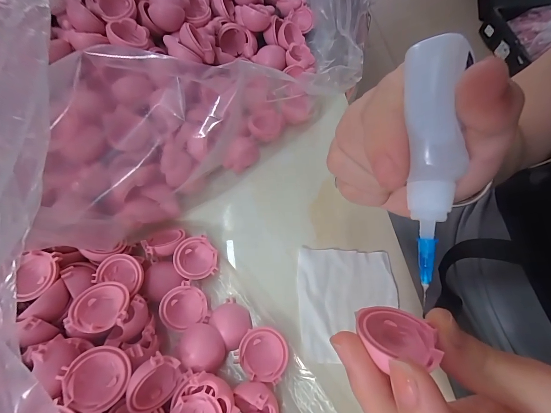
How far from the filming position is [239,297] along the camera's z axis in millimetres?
195

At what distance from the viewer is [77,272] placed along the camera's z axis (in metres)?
0.173

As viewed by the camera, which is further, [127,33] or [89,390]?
[127,33]

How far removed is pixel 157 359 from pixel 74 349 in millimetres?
46

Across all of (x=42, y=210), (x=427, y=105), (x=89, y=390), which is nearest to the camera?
(x=427, y=105)

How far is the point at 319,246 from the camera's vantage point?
21.0 cm

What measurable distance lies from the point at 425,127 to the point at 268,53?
213 millimetres

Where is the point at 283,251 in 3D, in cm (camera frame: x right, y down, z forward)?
(0.6, 3.4, 20.9)

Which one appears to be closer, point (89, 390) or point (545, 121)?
point (89, 390)

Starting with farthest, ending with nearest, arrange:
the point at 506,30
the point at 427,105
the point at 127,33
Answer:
1. the point at 506,30
2. the point at 127,33
3. the point at 427,105

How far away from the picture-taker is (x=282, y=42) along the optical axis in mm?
278

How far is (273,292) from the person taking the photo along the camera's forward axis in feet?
0.643

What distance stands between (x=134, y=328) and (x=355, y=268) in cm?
14.9

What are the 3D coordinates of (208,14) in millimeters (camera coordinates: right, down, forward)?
(-62, -179, 258)

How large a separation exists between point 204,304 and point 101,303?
6.1 centimetres

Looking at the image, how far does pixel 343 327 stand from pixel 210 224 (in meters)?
0.122

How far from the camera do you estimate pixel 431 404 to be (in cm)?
7.6

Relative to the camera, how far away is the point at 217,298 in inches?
7.69

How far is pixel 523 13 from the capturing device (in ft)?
4.426

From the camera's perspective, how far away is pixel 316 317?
0.610 feet

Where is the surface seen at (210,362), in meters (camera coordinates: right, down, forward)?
(-0.038, 0.092, 0.163)

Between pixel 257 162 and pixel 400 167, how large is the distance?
157 millimetres

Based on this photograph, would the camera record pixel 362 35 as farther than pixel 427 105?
Yes
